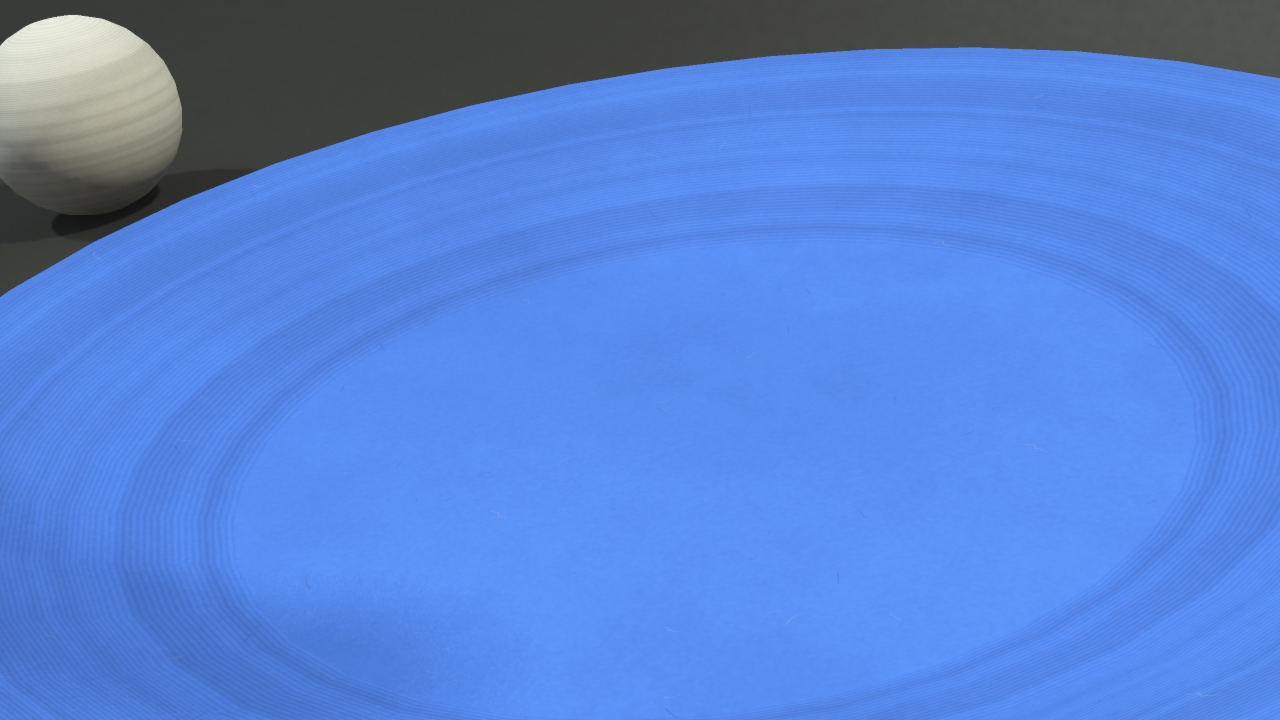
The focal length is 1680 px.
**Question:** Please tell me the depth of the point at (x=1086, y=530) as seen from the camera.
A. 43 centimeters
B. 19 centimeters
**Answer:** B

**Question:** how far behind the point at (x=852, y=558), depth-wise, is the ball seen at (x=85, y=115)?
A. 8 centimeters
B. 15 centimeters
**Answer:** B

**Question:** Is it the point at (x=726, y=155) or the point at (x=1263, y=273) that's closer to the camera?
A. the point at (x=726, y=155)
B. the point at (x=1263, y=273)
**Answer:** B

**Question:** How far is the point at (x=1150, y=129) from where the picture was taken?
A. 27 centimeters
B. 16 centimeters
**Answer:** A

**Question:** how far apart the point at (x=318, y=334) and the ball seen at (x=85, y=115)
A. 11 centimeters
B. 29 centimeters
C. 6 centimeters
D. 17 centimeters
**Answer:** A

**Question:** Estimate the camera's range to the point at (x=318, y=334).
A. 43 centimeters
B. 27 centimeters
**Answer:** B

**Question:** camera to the point at (x=74, y=435) distance pls
A. 24 centimeters
B. 35 centimeters
**Answer:** A

